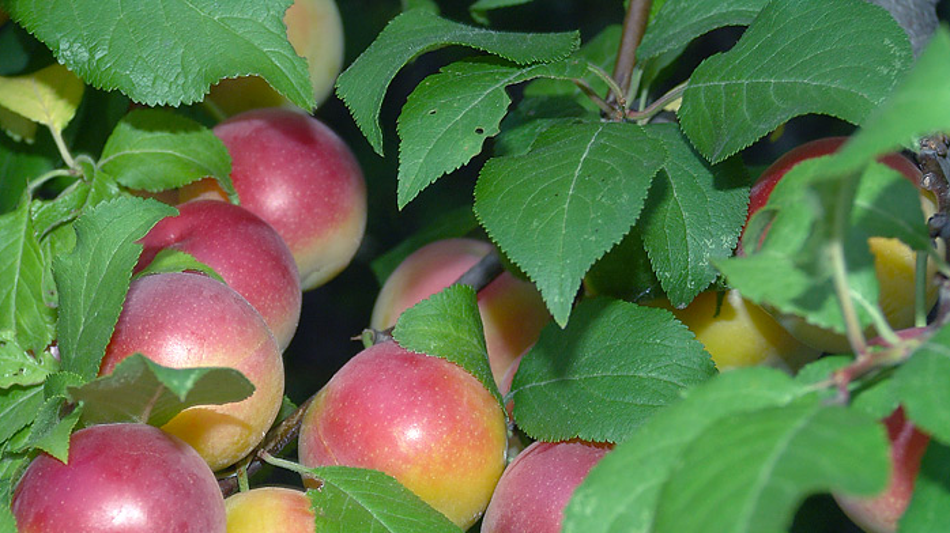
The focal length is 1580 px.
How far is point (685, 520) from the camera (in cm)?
24.1
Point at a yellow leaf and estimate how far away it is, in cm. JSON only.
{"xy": [31, 99], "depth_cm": 41.0}
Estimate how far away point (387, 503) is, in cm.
34.8
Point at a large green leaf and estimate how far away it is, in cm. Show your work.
Location: (421, 41)
Edges: (339, 82), (576, 33)
Apparent size = √((576 - 339)² + (82 - 33)²) = 242 px
Physical size ≈ 5.5 cm
Depth = focal length · physical size / apparent size = 1580 · 5.5 / 242 = 35.9 cm
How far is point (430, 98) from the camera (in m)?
0.357
